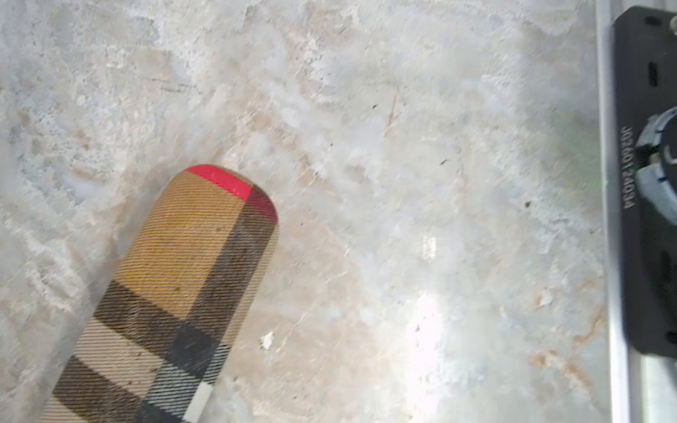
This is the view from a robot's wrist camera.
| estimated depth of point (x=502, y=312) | 244 mm |
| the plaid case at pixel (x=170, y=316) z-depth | 174 mm |
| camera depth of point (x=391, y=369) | 222 mm |
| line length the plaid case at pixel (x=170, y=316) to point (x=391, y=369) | 115 mm |
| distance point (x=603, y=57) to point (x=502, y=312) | 172 mm |
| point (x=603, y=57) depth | 304 mm |
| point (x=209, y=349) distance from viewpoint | 177 mm |
